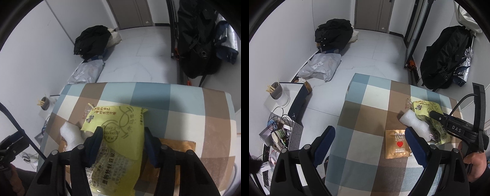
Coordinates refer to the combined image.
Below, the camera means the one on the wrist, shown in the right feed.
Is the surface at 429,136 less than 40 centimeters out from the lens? yes
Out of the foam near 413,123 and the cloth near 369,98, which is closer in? Closer: the foam
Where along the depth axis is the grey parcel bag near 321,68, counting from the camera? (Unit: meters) Close to 0.692 meters.
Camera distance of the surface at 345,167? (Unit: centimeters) About 14.3 centimeters.
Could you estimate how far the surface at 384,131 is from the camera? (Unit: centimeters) I'd say 19.0 centimeters.
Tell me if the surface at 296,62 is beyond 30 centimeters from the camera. yes
